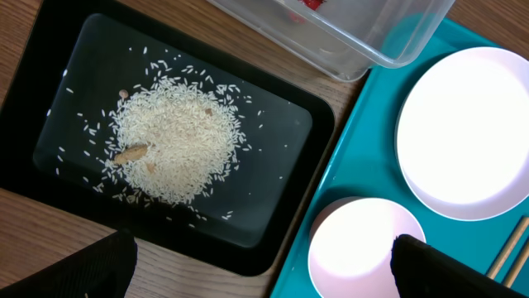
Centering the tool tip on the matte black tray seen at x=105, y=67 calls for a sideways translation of 15.7 centimeters to the left.
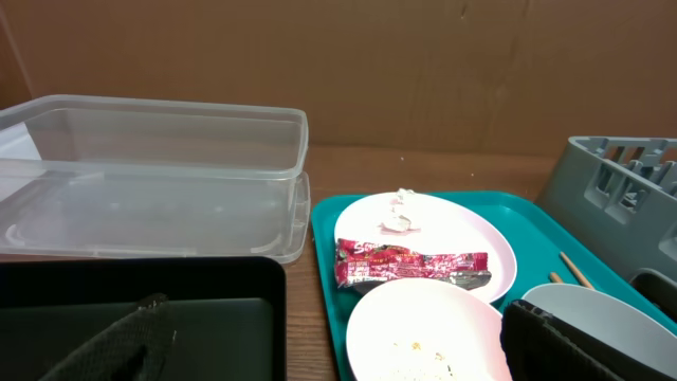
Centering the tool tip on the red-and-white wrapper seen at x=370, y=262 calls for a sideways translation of 2.7 centimeters to the right.
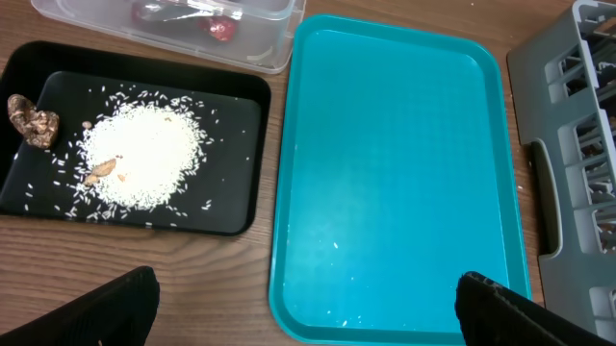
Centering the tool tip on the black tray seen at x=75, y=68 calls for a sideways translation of 26.9 centimeters to the left.
